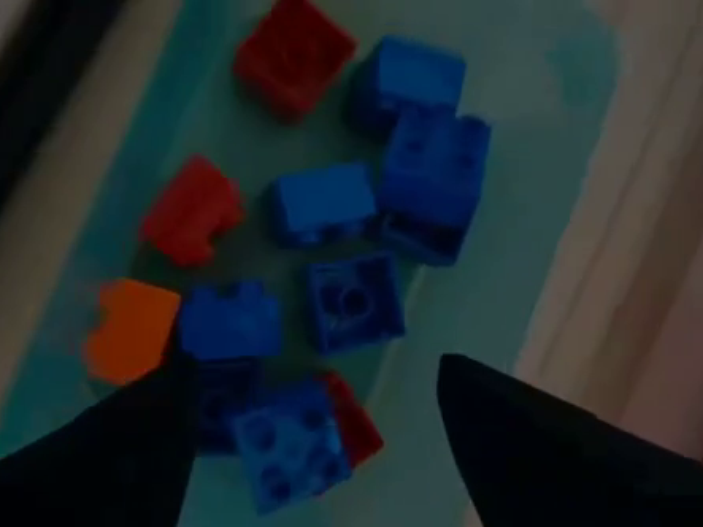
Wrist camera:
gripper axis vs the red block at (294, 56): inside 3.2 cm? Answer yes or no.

No

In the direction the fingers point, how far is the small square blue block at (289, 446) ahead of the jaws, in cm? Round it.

~3 cm

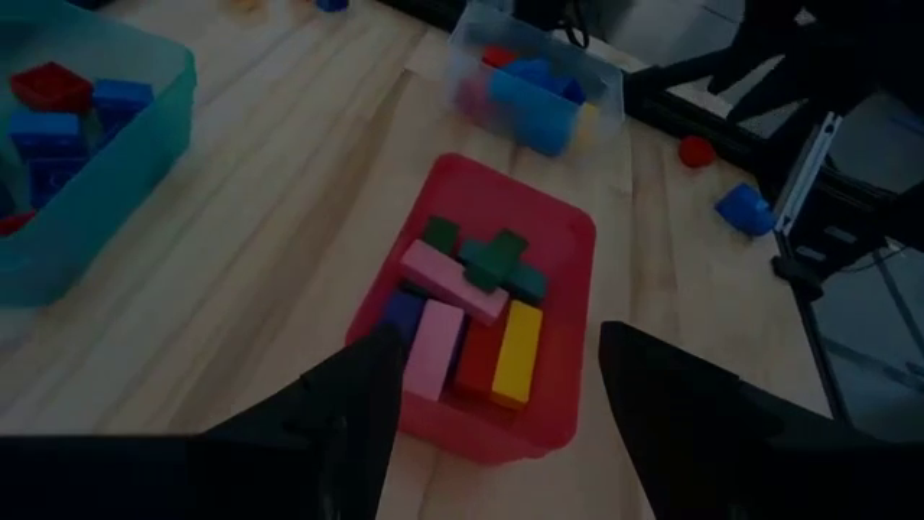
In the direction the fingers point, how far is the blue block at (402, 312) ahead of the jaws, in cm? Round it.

~17 cm

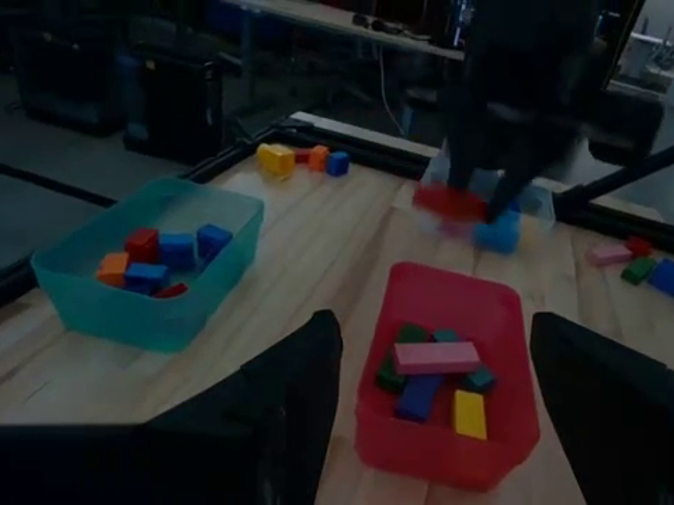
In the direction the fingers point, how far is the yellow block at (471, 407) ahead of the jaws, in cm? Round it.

~21 cm

